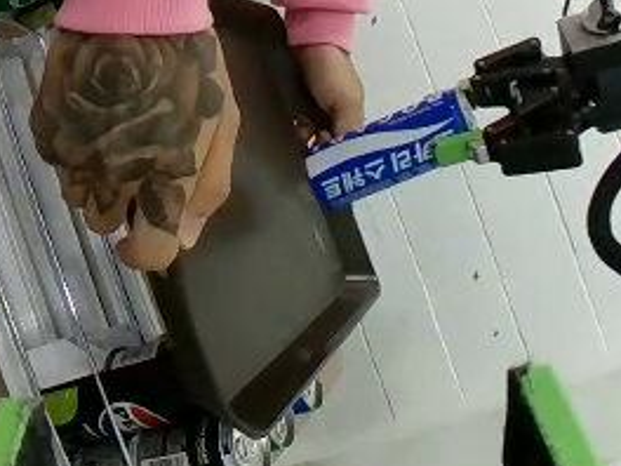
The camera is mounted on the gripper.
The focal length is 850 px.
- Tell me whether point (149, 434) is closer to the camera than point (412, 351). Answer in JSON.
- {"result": true}
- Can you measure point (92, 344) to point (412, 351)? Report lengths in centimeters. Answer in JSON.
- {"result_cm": 163.3}
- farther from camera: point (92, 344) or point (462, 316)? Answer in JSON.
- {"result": "point (462, 316)"}
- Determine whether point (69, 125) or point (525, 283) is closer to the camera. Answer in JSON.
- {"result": "point (69, 125)"}
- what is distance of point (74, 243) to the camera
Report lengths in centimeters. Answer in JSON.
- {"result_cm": 67.2}
